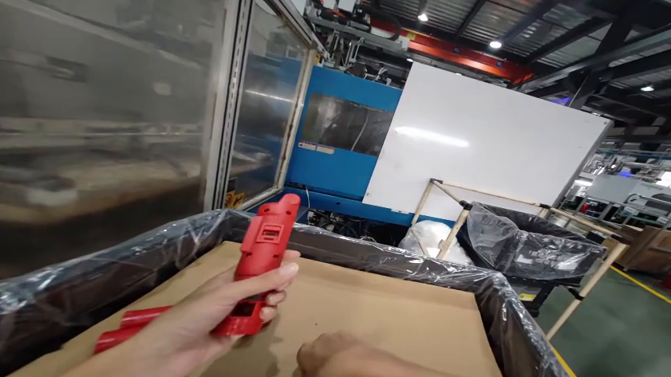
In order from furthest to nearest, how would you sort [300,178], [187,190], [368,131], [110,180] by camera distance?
[300,178] > [368,131] > [187,190] > [110,180]

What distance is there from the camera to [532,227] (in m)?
1.487

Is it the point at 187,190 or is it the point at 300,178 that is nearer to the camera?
the point at 187,190

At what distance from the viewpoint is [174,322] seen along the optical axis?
19.2 centimetres

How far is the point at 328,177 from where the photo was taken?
171.6 centimetres

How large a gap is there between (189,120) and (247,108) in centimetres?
51.7

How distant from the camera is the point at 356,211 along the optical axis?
170.4 centimetres

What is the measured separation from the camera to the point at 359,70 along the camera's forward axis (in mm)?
1862

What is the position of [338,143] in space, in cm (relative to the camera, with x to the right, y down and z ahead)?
(3.3, -36.7, 171.2)

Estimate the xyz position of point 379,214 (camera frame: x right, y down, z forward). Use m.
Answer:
(0.293, 0.226, 1.681)

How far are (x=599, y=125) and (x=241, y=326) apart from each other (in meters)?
2.013

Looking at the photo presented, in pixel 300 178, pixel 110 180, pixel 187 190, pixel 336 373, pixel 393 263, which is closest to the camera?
pixel 336 373

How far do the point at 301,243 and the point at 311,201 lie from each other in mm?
1246

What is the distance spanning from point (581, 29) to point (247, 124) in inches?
406.33

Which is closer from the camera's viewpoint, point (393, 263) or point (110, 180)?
point (393, 263)

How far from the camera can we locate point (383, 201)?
5.421ft

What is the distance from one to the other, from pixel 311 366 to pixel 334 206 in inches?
58.12

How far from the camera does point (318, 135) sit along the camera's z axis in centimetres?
175.0

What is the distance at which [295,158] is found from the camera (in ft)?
5.575

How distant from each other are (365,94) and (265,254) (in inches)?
58.73

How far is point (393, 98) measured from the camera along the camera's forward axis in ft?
4.771

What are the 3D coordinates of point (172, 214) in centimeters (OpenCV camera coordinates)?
(-42.6, 10.0, 85.9)
